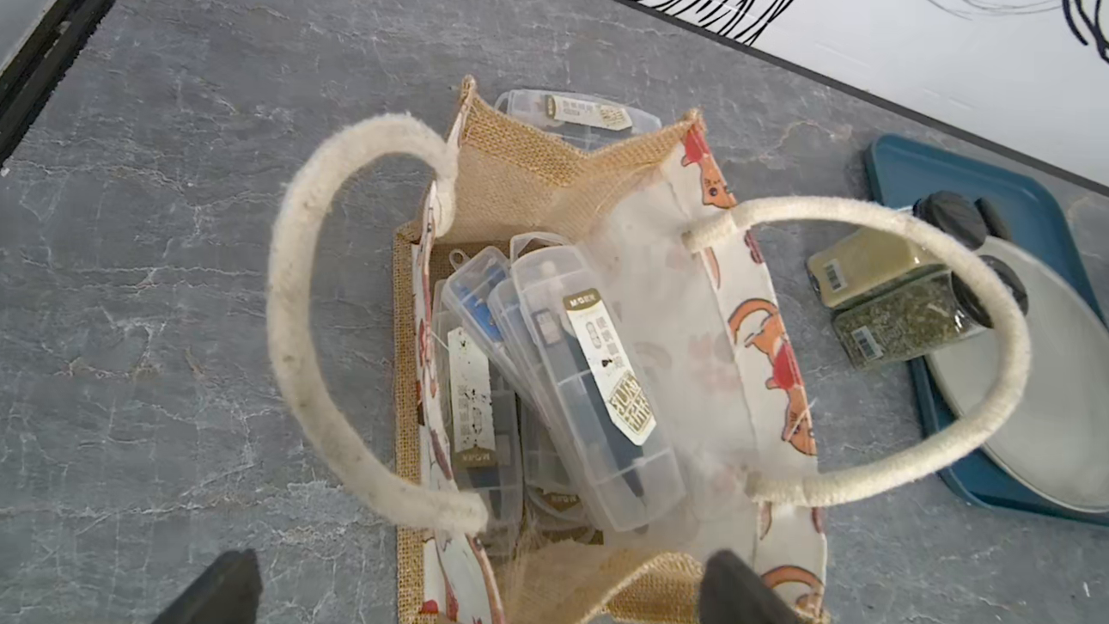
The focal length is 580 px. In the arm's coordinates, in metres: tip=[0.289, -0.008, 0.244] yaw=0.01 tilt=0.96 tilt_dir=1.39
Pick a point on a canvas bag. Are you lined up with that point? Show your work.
Canvas bag: at (636, 200)
Spot straight below the gripper: (355, 559)
Error right in the picture ≈ 0.125 m
Error up in the picture ≈ 0.161 m
Picture right, in the arm's axes = (cos(yaw), sin(yaw)) = (cos(0.01), sin(0.01)) = (1.000, 0.010)
Picture up, in the arm's axes = (-sin(yaw), cos(yaw)) = (-0.010, 1.000)
Move = error right × picture right + error up × picture up = 0.125 × (1.000, 0.010) + 0.161 × (-0.010, 1.000) = (0.123, 0.162) m
Target = tip + move = (0.289, -0.008) + (0.123, 0.162) = (0.412, 0.154) m
Length of the move = √(0.123² + 0.162²) = 0.203 m
Lined up (within 0.02 m)? 0.203 ≥ 0.02, so no
